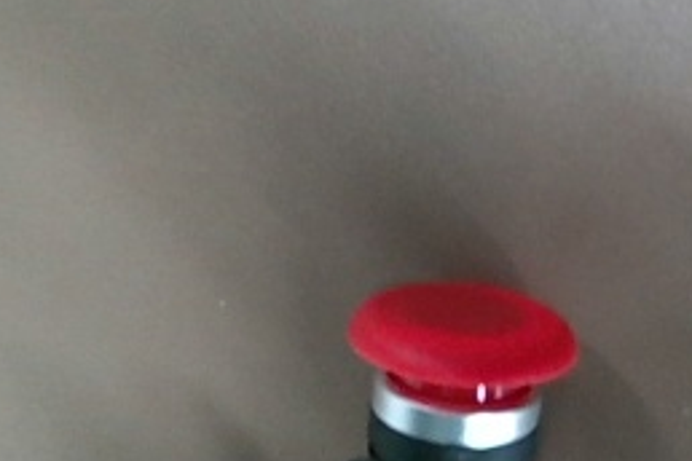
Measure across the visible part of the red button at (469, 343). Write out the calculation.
True size ≈ 3.7 cm
Edge pixels: (352, 343), (575, 343)
Size in pixels = 575 - 352 = 223 px
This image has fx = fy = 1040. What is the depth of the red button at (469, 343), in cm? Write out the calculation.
Depth = focal length × true size / size in pixels = 1040 × 3.7 / 223 = 17.3 cm
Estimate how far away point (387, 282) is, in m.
0.198
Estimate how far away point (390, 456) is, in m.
0.172
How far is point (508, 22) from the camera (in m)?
0.190
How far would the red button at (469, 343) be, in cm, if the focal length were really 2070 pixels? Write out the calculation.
Depth = focal length × true size / size in pixels = 2070 × 3.7 / 223 = 34.3 cm
